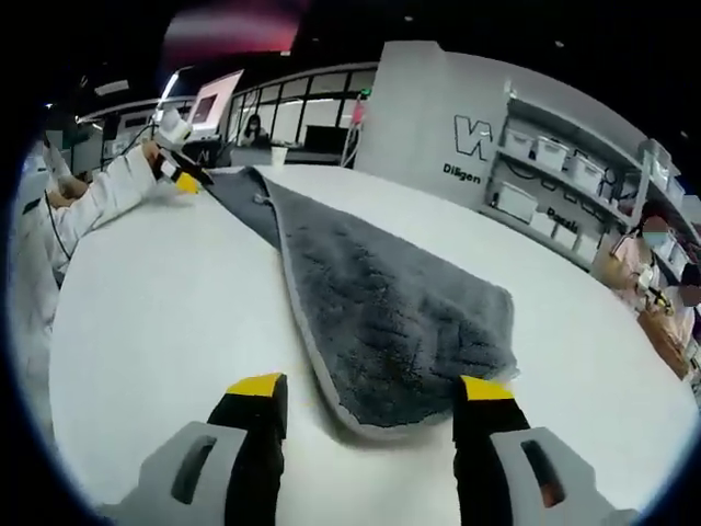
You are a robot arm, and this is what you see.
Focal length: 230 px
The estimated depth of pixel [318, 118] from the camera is 143.5 in.
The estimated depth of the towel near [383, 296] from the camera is 6.9 in.
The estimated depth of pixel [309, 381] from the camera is 4.9 in.
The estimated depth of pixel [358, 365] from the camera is 5.3 in.
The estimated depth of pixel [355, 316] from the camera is 6.7 in.
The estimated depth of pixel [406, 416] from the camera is 4.3 in.
